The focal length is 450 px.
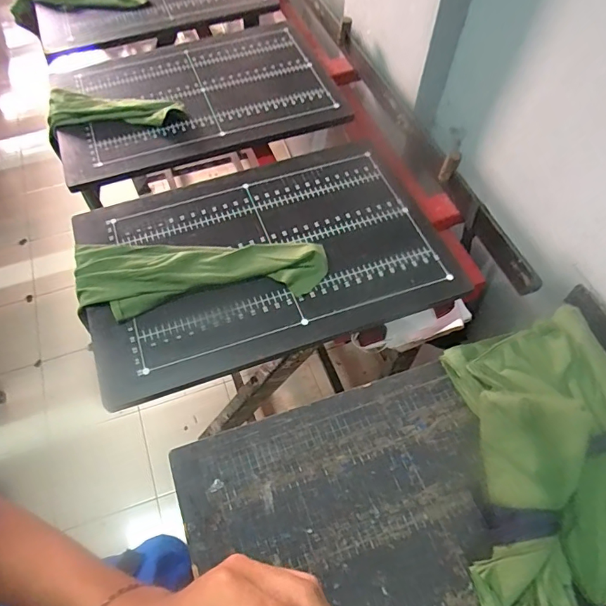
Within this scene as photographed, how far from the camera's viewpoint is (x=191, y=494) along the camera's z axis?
21.26 inches

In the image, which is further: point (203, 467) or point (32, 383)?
point (32, 383)

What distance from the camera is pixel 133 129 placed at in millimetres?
905

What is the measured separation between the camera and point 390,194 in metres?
0.831

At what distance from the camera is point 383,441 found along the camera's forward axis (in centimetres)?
59.0

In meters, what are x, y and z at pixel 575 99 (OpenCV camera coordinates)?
(0.383, -0.283, 0.683)

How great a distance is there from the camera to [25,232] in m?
1.751

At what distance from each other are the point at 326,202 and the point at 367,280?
0.178 m

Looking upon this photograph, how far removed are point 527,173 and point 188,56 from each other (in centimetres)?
75.9

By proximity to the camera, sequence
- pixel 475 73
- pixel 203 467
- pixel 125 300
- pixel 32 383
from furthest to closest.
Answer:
pixel 32 383, pixel 475 73, pixel 125 300, pixel 203 467

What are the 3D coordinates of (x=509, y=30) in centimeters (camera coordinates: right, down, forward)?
(36.6, -48.0, 86.9)

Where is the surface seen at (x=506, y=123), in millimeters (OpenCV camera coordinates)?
(345, -300, 815)

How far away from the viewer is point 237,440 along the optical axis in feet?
1.918

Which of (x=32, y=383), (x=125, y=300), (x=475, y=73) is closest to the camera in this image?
(x=125, y=300)

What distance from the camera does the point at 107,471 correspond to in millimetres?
1385

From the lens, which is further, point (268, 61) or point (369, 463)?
point (268, 61)

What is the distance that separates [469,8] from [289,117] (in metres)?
0.358

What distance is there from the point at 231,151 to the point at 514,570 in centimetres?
82.3

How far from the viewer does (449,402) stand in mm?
619

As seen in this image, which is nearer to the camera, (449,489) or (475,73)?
(449,489)

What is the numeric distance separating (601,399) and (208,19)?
114.6 centimetres

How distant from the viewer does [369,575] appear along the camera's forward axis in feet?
1.639

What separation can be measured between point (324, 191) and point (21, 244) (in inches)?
56.22
